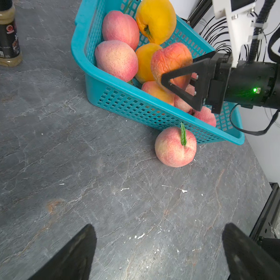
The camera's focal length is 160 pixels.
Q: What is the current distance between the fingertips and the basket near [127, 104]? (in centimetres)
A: 19.7 cm.
